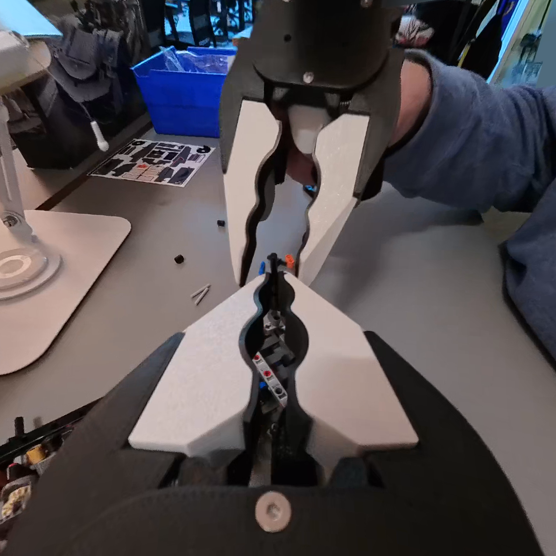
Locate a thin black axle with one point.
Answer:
(272, 264)

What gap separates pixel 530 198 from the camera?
34.9cm

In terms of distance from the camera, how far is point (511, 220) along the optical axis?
422mm

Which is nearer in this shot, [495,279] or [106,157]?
[495,279]

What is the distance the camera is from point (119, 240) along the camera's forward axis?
356 millimetres

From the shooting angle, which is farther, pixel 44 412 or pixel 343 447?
pixel 44 412

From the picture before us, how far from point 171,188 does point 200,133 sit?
200mm

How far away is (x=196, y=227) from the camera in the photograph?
0.388 m

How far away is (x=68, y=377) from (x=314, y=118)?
263mm

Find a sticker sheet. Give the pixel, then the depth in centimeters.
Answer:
(151, 162), 51.5 centimeters

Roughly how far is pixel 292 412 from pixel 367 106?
158 mm

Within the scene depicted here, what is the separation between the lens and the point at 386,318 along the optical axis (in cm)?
28.9

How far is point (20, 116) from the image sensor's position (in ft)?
1.428

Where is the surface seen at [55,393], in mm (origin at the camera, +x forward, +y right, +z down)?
(221, -173, 90)

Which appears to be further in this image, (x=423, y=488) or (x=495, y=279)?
(x=495, y=279)

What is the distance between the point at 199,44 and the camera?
2903mm

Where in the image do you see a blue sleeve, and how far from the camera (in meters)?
(496,143), 0.300 meters

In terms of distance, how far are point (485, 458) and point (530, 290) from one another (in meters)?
0.280

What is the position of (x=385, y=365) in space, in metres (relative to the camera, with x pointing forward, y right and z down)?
(0.081, 0.030, 0.025)

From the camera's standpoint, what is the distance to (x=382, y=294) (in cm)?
31.3
